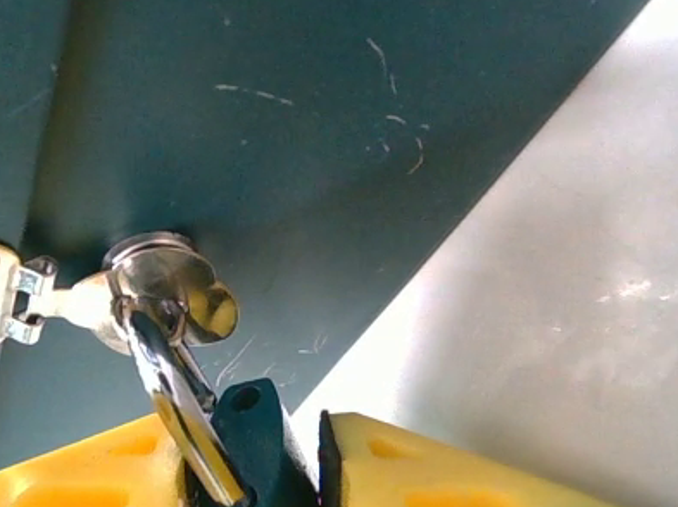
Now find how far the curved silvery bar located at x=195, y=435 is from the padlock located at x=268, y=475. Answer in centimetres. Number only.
1.1
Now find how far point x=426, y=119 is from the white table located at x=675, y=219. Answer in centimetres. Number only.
2.8
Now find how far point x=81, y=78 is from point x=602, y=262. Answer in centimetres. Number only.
6.1
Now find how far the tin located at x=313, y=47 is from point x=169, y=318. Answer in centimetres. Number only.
3.6
